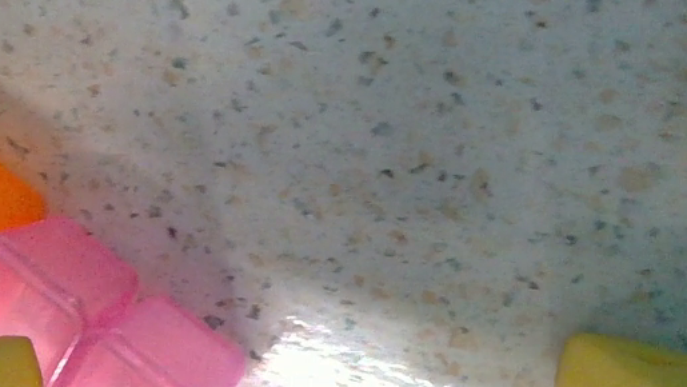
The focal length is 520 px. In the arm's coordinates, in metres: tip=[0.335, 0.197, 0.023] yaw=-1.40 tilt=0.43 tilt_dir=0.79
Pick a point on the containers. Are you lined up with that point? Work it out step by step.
Containers: at (34, 310)
Where the gripper would land: (313, 331)
Error right in the picture ≈ -0.050 m
Error up in the picture ≈ 0.008 m
Picture right, in the arm's axes = (cos(yaw), sin(yaw)) = (cos(-1.40), sin(-1.40)) = (0.170, -0.985)
Picture up, in the arm's axes = (-sin(yaw), cos(yaw)) = (0.985, 0.170)
Move = error right * picture right + error up * picture up = -0.050 * (0.170, -0.985) + 0.008 * (0.985, 0.170) = (-0.001, 0.051) m
Target = tip + move = (0.335, 0.197) + (-0.001, 0.051) = (0.334, 0.248) m
Distance to move = sqrt((-0.001)^2 + 0.051^2) = 0.051 m
Lined up (within 0.02 m)? 0.051 >= 0.02, so no
